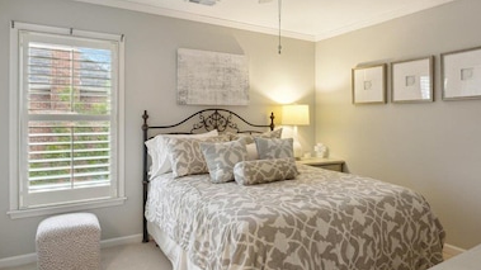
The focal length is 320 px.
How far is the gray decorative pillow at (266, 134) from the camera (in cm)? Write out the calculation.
Edge pixels: (253, 133), (281, 133)
True span: about 33.7 cm
Span in pixels = 281 - 253 = 28 px
Depth = focal length * true span / span in pixels = 320 * 33.7 / 28 = 385.1 cm
